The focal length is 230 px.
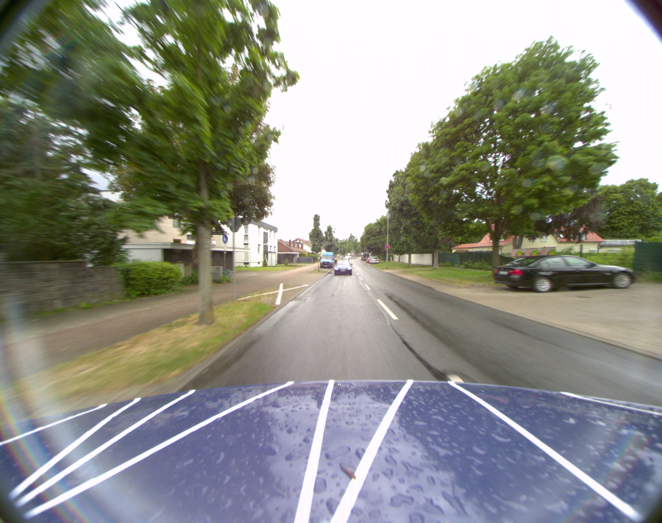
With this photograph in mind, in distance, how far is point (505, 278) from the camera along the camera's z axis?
9631 mm

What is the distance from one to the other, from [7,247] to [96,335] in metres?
4.42

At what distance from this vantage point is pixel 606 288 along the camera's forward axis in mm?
8802

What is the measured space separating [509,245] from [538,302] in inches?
1567

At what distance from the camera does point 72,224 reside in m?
7.11

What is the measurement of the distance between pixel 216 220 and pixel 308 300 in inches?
224

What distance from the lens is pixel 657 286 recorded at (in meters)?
10.3

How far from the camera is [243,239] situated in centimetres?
3336

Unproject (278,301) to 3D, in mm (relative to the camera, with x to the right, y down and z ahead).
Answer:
(-2194, 1515, 9442)

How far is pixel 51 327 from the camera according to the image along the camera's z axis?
5.37 meters

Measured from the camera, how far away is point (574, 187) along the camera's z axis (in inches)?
472

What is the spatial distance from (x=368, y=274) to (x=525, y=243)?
107ft

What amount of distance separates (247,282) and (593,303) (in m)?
16.8

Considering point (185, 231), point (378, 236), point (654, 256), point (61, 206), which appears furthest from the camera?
point (378, 236)

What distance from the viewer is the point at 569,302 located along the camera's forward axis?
313 inches

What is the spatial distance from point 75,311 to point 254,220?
31.3 ft

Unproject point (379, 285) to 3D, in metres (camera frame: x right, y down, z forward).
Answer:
(3.19, 1.42, 15.67)

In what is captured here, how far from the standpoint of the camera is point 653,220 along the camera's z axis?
41349 mm

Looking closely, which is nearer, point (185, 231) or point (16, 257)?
point (185, 231)

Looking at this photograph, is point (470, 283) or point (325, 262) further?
point (325, 262)

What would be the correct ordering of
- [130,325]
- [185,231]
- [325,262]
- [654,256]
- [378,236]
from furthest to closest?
[378,236], [325,262], [654,256], [130,325], [185,231]

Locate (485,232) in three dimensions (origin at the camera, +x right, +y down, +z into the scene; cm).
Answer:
(955, -194, 1448)

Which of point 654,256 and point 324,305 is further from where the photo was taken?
point 654,256
